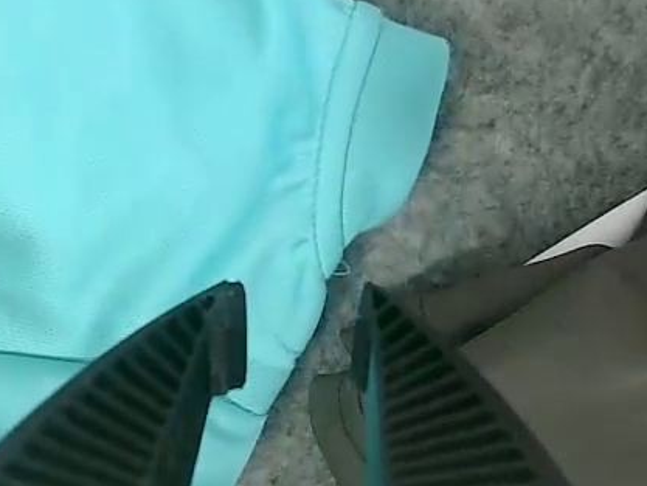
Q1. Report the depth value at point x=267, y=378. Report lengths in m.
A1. About 0.212 meters

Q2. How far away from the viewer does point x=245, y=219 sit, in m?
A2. About 0.191 meters

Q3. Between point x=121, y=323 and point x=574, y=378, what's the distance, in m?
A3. About 0.127 meters

